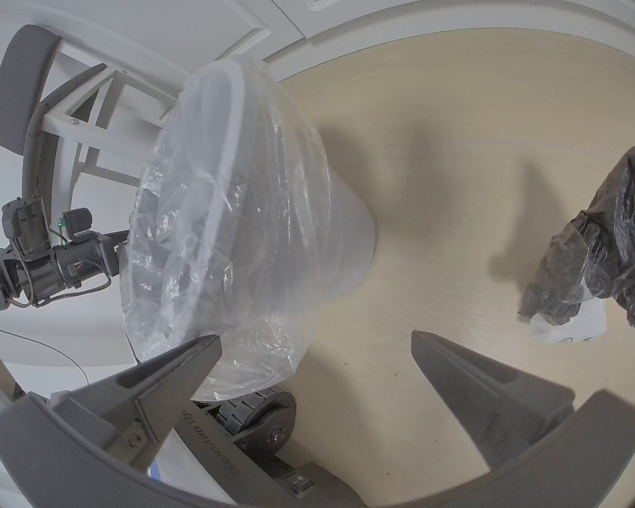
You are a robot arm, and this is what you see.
How far away does the surface at (323, 417) sit from the point where this was shot? No need to be exact. Say it as you would aloud.
Thirty centimetres.
Please report the distance between the lens and the surface at (381, 189). No need to be exact. Say it as you would aloud.
Twenty-nine centimetres.
Compute the depth of the surface at (411, 248) in camera coordinates. No need to be exact. Say it as you would aloud.
Twenty-six centimetres.
What's the depth to the surface at (314, 108)? No need to be exact. Say it as you would aloud.
Thirty-seven centimetres.
Between the surface at (397, 361) and the surface at (272, 62), which is nearer the lens?
The surface at (397, 361).
How far do you reckon the surface at (411, 248) is from the surface at (272, 62)? No need to be exact. Say it as you would aloud.
Fifty-three centimetres.
Quick one: depth of the surface at (330, 41)? No need to be exact. Say it as you would aloud.
Thirty centimetres.
If you stretched a string from the surface at (381, 189) straight to the surface at (323, 417), how long would it be? No need to be exact. Say it as you would aloud.
Thirty-eight centimetres.
